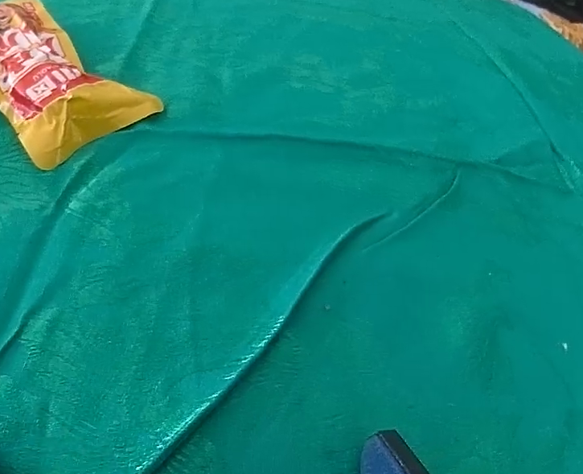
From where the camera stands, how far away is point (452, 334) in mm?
149

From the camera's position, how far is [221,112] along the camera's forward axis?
0.694 feet

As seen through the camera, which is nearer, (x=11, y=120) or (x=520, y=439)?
(x=520, y=439)

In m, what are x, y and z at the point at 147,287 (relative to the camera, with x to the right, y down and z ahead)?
(-0.042, 0.015, 0.140)

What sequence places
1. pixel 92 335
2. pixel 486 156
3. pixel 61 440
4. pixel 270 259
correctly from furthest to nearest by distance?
pixel 486 156
pixel 270 259
pixel 92 335
pixel 61 440

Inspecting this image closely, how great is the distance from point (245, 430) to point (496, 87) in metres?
0.277

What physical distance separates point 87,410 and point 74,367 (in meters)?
0.013

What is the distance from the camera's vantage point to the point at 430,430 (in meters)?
0.125

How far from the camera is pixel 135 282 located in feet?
0.459

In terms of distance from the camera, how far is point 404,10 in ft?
1.238

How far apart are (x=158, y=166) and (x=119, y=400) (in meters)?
0.095

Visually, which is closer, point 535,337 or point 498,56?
point 535,337

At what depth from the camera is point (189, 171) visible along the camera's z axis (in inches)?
7.07

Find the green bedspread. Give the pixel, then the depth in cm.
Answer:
(256, 246), 15.8 cm

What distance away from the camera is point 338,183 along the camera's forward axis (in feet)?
0.621

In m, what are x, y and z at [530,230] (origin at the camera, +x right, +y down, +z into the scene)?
(0.104, -0.005, 0.196)

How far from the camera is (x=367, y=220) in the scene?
178mm

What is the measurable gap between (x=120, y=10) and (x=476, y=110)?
23.1 cm

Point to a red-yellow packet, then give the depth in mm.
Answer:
[47,85], 176 mm
